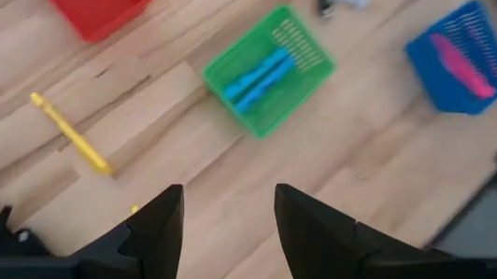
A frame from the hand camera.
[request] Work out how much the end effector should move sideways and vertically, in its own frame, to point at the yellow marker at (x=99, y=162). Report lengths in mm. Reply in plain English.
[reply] The alignment correction needed for the yellow marker at (x=99, y=162) in the tool frame is 145 millimeters left and 95 millimeters down.
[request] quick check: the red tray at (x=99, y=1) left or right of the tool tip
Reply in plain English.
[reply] To grasp the red tray at (x=99, y=1), the jaws have to slide left.
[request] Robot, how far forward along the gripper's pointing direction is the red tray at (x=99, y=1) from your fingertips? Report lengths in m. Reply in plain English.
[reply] The axial distance from the jaws to the red tray at (x=99, y=1) is 0.342 meters.
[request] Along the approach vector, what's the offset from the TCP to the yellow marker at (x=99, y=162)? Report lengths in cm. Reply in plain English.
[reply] The gripper's remaining advance to be level with the yellow marker at (x=99, y=162) is 25.9 centimeters.
